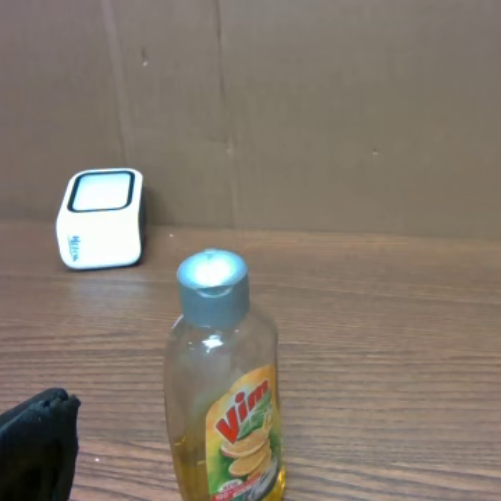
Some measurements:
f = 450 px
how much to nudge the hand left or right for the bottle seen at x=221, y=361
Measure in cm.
Left by 4.2 cm
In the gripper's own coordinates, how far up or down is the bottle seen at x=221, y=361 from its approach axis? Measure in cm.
Down by 6.0 cm
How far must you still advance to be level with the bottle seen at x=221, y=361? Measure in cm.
9.2 cm
